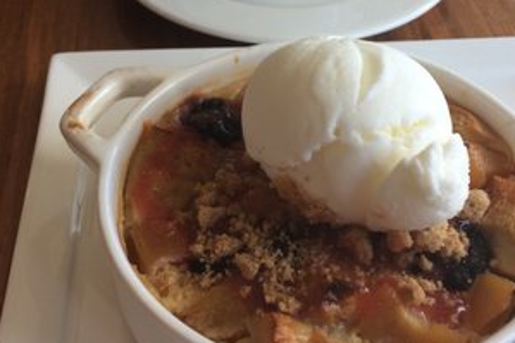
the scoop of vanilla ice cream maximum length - 0.070 m.
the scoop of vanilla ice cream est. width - 0.050 m.
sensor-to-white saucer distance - 0.468 m.
